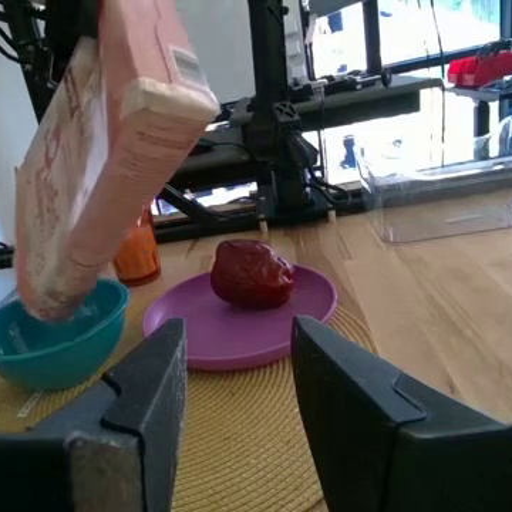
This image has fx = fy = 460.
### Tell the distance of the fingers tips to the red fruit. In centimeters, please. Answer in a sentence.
From the end effector fingertips to the red fruit it is 35.4 centimetres.

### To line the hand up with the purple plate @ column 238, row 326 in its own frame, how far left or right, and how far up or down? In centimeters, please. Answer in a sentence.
The sideways and vertical offset from the gripper's axis to the purple plate @ column 238, row 326 is 3.0 centimetres right and 17.3 centimetres down.

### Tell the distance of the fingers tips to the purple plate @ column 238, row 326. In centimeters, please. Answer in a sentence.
From the end effector fingertips to the purple plate it is 36.4 centimetres.

